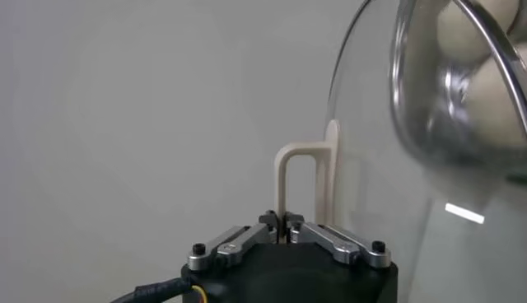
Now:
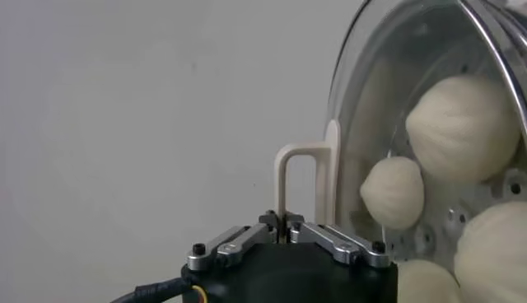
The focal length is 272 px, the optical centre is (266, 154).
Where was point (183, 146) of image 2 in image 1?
[229, 33]
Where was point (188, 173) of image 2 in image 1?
[232, 61]
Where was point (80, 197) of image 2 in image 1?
[125, 82]
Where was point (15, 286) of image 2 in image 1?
[65, 169]
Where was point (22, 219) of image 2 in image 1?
[71, 102]
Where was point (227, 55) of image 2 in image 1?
out of view
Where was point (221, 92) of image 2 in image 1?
out of view
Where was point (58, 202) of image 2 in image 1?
[105, 86]
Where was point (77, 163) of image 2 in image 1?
[124, 47]
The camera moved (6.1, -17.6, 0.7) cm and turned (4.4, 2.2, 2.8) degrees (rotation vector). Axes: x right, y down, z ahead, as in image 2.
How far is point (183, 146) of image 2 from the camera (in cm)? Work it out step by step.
Same point in image 1: (229, 33)
Lens distortion: small
Without the rotation = (229, 33) rotated by (-4.4, -2.2, -2.8) degrees = (214, 59)
Shift in y = 59 − 146 = -87 px
Pixels from centre = 59 − 154 = -95 px
Depth = (focal length × move down − pixels from centre × move ahead) / shift = (272 × (-17.6) − (-95) × 0.7) / (-87) = (-4787.2 − (-66.5)) / (-87) = -4720.7 / (-87) = 54.3 cm
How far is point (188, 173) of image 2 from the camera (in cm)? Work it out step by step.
Same point in image 1: (232, 61)
Lens distortion: small
Without the rotation = (232, 61) rotated by (-4.4, -2.2, -2.8) degrees = (218, 85)
Shift in y = 85 − 173 = -88 px
Pixels from centre = 85 − 154 = -69 px
Depth = (focal length × move down − pixels from centre × move ahead) / shift = (272 × (-17.6) − (-69) × 0.7) / (-88) = (-4787.2 − (-48.3)) / (-88) = -4738.9 / (-88) = 53.9 cm
